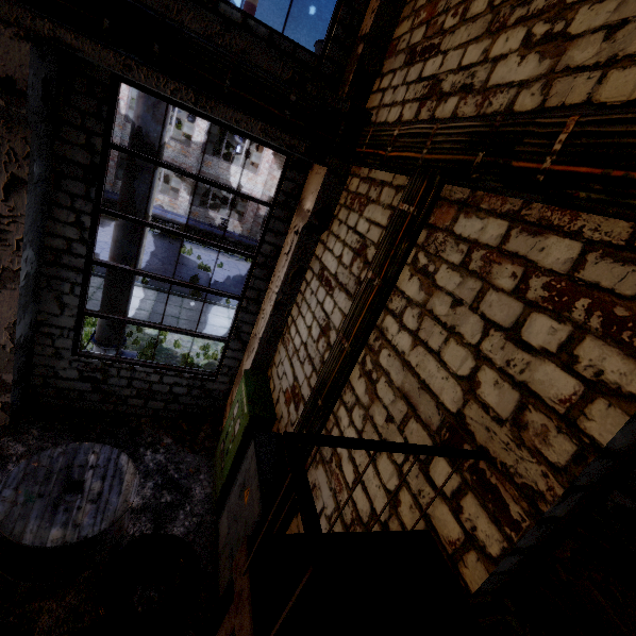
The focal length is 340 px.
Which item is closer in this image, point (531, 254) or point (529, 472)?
point (529, 472)

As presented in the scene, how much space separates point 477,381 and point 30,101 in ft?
19.9

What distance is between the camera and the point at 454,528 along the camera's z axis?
2.38 meters

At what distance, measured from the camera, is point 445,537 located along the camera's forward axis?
2.43m

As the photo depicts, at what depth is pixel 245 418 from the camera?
19.6ft

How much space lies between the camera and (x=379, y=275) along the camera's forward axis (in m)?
3.92

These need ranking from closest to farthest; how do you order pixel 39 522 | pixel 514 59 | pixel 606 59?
pixel 606 59, pixel 514 59, pixel 39 522

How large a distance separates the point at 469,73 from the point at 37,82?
5.24 m

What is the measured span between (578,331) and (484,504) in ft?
4.11

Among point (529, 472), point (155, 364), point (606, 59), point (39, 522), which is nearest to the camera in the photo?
point (529, 472)

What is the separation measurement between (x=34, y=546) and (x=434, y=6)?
26.8ft

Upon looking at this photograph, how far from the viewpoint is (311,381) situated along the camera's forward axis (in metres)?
5.16

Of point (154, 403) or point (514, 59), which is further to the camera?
point (154, 403)

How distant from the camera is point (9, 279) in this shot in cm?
529

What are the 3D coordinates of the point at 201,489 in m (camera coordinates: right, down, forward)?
(-2.36, 3.48, 6.93)

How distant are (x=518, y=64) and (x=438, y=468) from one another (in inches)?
134

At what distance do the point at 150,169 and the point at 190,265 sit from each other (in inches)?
509

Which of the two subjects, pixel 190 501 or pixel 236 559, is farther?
pixel 190 501

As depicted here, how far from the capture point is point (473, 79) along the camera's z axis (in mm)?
3330

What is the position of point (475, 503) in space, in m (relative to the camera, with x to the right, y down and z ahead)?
(1.07, 1.25, 2.28)

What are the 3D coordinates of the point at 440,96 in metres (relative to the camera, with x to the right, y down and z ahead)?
(1.37, -2.47, 3.78)

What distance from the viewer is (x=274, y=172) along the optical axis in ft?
80.0

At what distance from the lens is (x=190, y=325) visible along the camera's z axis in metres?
13.3
